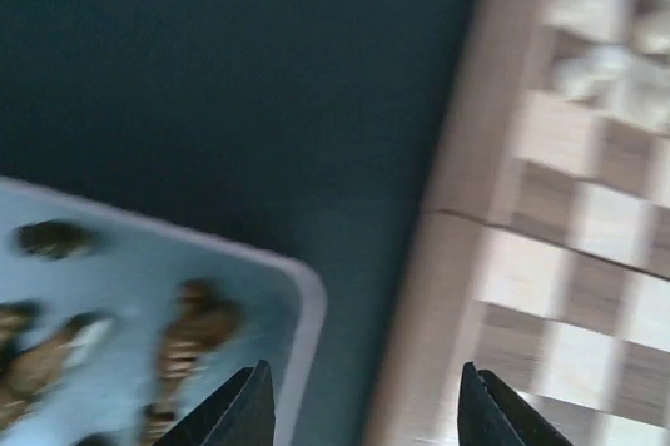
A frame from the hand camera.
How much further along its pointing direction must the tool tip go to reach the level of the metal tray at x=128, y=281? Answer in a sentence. Ignoring sideways offset, the metal tray at x=128, y=281 is ahead of the fingertips along the gripper's pointing direction by 8.8 centimetres.
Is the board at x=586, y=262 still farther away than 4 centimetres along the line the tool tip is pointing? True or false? True.
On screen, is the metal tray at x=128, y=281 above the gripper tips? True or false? True.
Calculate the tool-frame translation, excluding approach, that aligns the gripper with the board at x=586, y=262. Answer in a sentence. In the end effector's frame, pointing the fingers straight at the board at x=586, y=262 calls for a shift of 8.6 centimetres to the right and 2.7 centimetres down.
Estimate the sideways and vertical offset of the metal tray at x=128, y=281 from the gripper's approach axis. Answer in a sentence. The in-plane displacement from the gripper axis to the metal tray at x=128, y=281 amounts to 9.3 centimetres to the left and 3.0 centimetres down.
